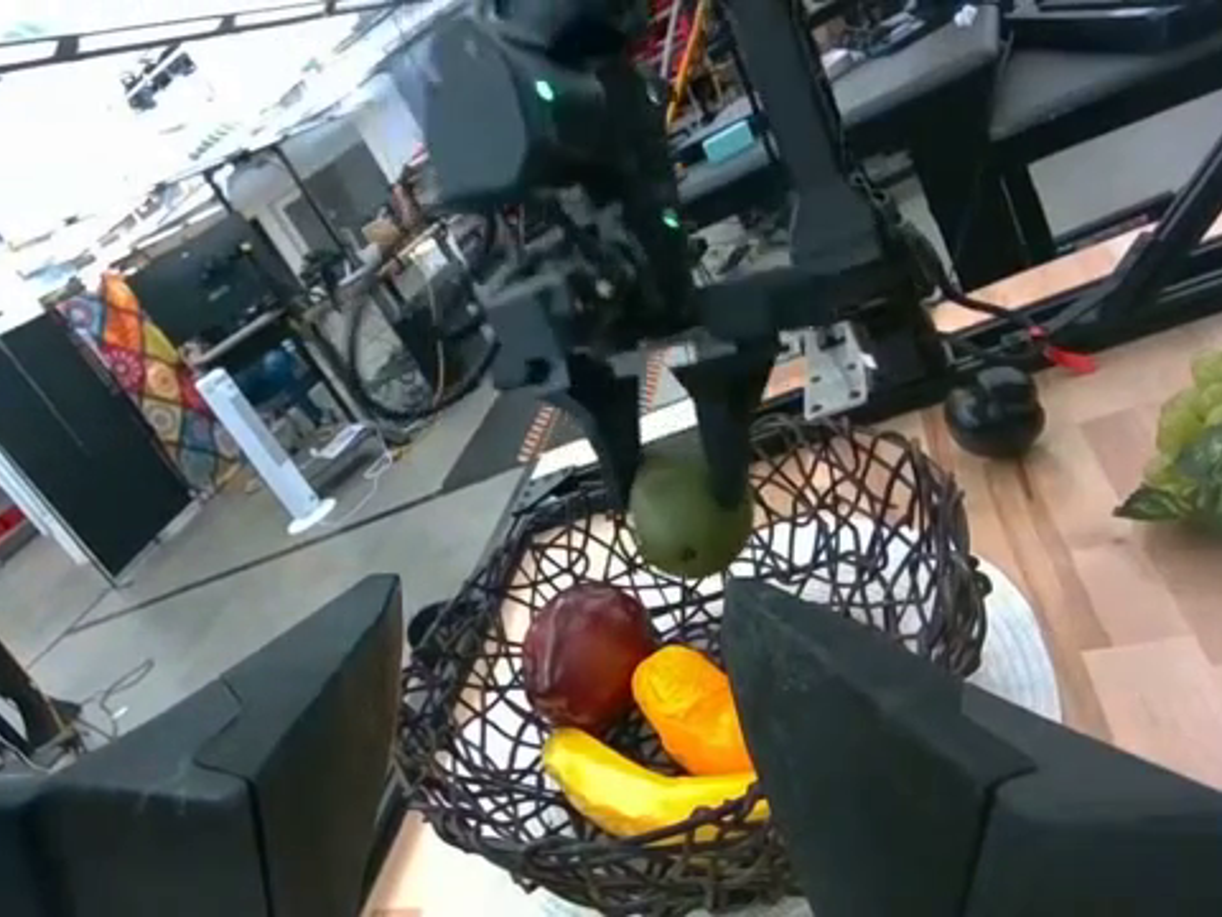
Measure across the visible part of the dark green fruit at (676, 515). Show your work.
Real size ≈ 5.8 cm
Opposite edges: (628, 506), (748, 530)
Size in the image = √((748 − 628)² + (530 − 506)²) = 122 px
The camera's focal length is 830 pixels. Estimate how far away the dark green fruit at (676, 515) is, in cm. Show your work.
Distance from the camera = focal length × real size / size in the image = 830 × 5.8 / 122 = 39.5 cm
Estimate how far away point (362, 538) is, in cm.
358.2
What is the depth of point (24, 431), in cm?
466.1
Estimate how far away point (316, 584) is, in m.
3.432
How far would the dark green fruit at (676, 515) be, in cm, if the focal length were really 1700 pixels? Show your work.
Distance from the camera = focal length × real size / size in the image = 1700 × 5.8 / 122 = 80.8 cm
